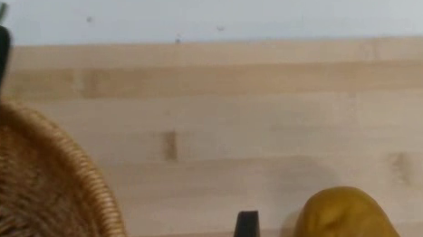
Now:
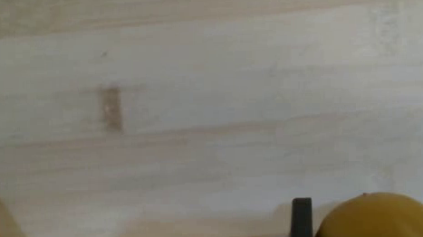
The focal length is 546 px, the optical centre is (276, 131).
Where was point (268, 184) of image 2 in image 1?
[271, 197]
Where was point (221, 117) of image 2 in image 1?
[242, 154]
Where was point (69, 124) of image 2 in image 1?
[142, 153]
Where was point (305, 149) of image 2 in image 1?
[296, 177]
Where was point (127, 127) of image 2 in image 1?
[180, 157]
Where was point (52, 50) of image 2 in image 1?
[133, 107]
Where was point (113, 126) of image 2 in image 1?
[170, 156]
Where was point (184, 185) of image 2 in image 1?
[216, 196]
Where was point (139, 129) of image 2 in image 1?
[188, 159]
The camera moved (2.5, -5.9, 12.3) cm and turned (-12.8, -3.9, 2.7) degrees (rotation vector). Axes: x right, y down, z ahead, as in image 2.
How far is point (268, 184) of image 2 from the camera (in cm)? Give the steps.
In image 1: (271, 197)
Lens distortion: small
Corrected for the turn = (271, 197) rotated by (12.8, 3.9, -2.7) degrees = (309, 74)
Shift in y = 74 - 184 = -110 px
Pixels from centre = 74 - 131 = -57 px
Depth = (focal length * move down - pixels from centre * move ahead) / shift = (546 * (-5.9) - (-57) * 12.3) / (-110) = (-3221.4 - (-701.1)) / (-110) = -2520.3 / (-110) = 22.9 cm
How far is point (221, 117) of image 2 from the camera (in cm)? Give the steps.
In image 1: (242, 154)
Lens distortion: small
Corrected for the turn = (242, 154) rotated by (12.8, 3.9, -2.7) degrees = (277, 32)
Shift in y = 32 - 117 = -85 px
Pixels from centre = 32 - 131 = -99 px
Depth = (focal length * move down - pixels from centre * move ahead) / shift = (546 * (-5.9) - (-99) * 12.3) / (-85) = (-3221.4 - (-1217.7)) / (-85) = -2003.7 / (-85) = 23.6 cm
